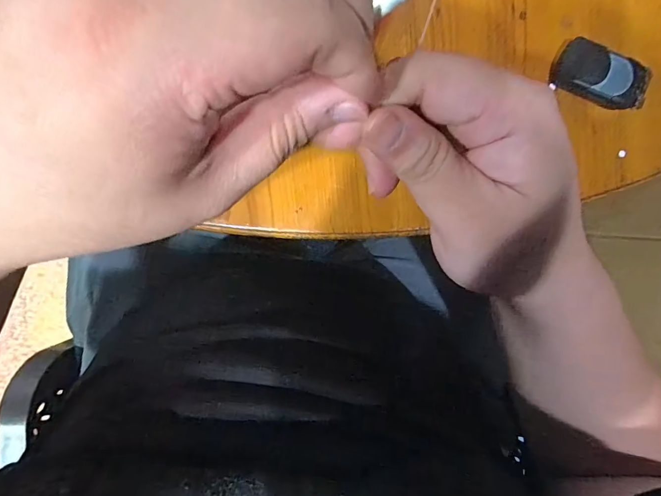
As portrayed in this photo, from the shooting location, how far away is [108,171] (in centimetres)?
9.6

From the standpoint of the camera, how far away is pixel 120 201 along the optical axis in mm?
108

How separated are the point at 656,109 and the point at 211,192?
1.085ft

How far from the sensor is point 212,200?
12.8 cm

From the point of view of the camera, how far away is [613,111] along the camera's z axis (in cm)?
28.3

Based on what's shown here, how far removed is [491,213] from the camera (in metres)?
0.14

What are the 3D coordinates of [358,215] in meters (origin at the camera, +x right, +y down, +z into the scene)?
(0.020, -0.024, 0.288)

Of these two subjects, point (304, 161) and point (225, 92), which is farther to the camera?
point (304, 161)

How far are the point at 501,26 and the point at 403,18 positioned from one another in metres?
0.07

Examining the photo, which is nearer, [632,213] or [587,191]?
[587,191]

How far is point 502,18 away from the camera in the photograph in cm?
28.2

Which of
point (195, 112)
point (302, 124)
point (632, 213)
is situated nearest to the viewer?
point (195, 112)

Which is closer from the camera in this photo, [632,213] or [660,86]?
[660,86]

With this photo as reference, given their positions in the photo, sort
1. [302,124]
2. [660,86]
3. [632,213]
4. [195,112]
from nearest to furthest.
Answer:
[195,112], [302,124], [660,86], [632,213]

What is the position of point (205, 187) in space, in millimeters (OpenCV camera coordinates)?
(-38, -18, 123)

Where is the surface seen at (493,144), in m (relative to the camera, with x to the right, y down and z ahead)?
(0.061, -0.039, 0.146)

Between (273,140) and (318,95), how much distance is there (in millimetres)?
21

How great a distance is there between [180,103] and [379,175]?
0.328 ft

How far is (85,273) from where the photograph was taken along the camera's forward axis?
45.3 cm

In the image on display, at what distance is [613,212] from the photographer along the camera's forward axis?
52.5 centimetres

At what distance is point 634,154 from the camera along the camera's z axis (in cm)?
28.6

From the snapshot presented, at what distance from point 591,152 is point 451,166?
211 millimetres

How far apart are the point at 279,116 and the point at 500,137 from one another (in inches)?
3.16
